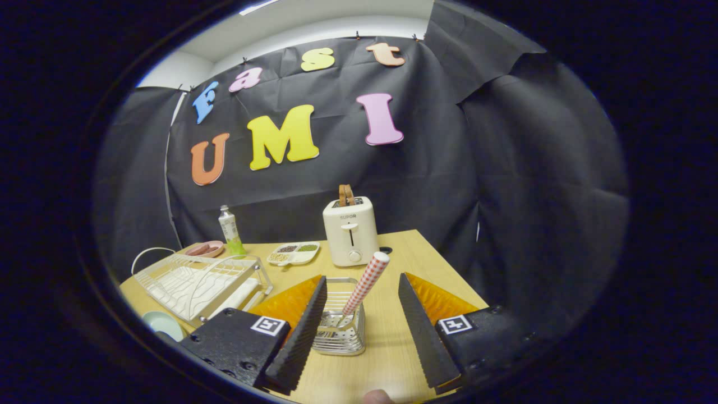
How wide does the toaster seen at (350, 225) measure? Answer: Maybe 0.12 metres.
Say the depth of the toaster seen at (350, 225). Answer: Around 0.41 metres.
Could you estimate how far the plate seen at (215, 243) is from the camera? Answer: About 0.61 metres.
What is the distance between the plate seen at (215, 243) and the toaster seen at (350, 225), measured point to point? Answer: 0.71 metres
